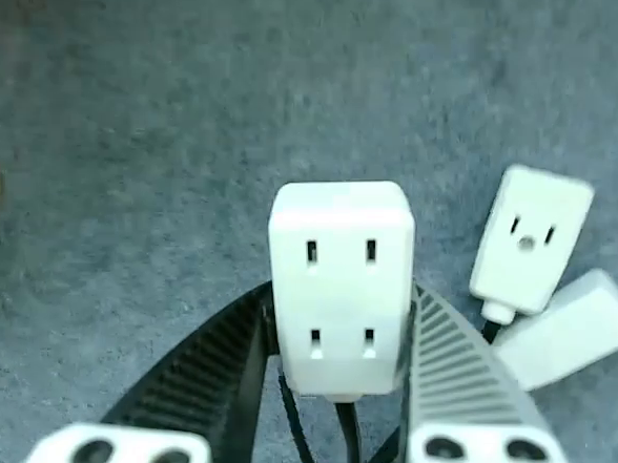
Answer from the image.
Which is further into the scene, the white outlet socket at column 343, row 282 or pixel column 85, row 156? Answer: pixel column 85, row 156
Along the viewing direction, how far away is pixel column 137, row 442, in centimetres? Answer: ~7.3 cm
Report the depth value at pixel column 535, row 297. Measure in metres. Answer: ~0.169 m
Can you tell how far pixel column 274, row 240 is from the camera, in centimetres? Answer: ~10.3 cm
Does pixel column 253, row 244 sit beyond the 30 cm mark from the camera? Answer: no
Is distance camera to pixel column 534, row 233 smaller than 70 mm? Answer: no
